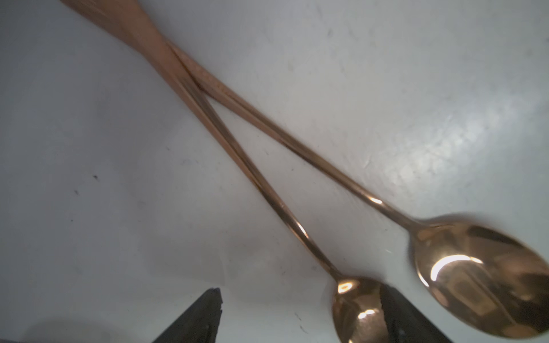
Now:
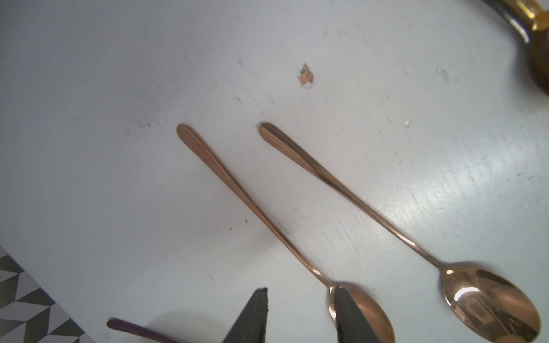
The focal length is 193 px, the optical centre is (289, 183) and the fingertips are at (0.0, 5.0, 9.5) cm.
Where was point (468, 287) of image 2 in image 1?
[452, 255]
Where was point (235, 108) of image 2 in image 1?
out of view
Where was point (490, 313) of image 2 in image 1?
[489, 297]
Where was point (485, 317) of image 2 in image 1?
[482, 304]
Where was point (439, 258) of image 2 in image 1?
[408, 214]
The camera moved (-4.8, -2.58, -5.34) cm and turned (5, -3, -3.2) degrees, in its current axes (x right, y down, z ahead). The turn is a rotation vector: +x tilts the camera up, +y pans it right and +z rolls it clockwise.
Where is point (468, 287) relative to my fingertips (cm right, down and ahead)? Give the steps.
In image 1: (452, 255)
Lens distortion: small
Corrected for the turn = (452, 255) rotated by (-5, 3, 3.2) degrees = (472, 289)
Parallax in x = 472 − 468 = 4 px, too small to triangulate
Estimated depth ≈ 12.6 cm
Right of the camera ≈ 11.7 cm
Down from the camera ≈ 6.4 cm
Offset = (right, down, depth) − fingertips = (11.7, 6.4, 12.6) − (0.0, 5.0, 9.5) = (11.7, 1.4, 3.1) cm
If I closed now, would that point be between the fingertips? no
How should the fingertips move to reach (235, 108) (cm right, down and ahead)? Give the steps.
In image 1: out of view, so can't triangulate
Estimated depth ≈ 13.1 cm
Right of the camera ≈ -3.7 cm
Down from the camera ≈ -4.8 cm
Offset = (right, down, depth) − fingertips = (-3.7, -4.8, 13.1) − (0.0, 5.0, 9.5) = (-3.7, -9.8, 3.6) cm
If I closed now, would that point be between the fingertips? no
